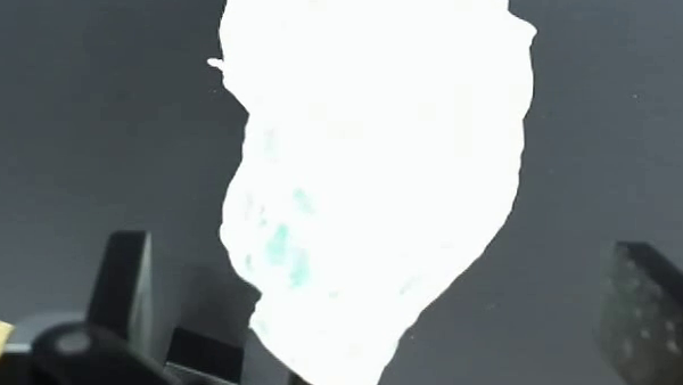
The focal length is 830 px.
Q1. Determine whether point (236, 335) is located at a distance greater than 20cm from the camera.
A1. Yes.

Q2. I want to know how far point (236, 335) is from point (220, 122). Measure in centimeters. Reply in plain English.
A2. The direct distance between point (236, 335) and point (220, 122) works out to 13cm.

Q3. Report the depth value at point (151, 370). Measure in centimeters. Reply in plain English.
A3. In this image, the depth of point (151, 370) is roughly 11cm.

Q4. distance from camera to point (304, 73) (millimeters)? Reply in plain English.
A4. The z-distance from the camera to point (304, 73) is 223mm.

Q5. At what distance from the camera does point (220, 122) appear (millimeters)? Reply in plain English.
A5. In this image, the depth of point (220, 122) is roughly 441mm.

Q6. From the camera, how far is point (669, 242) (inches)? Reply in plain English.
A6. The depth of point (669, 242) is 19in.

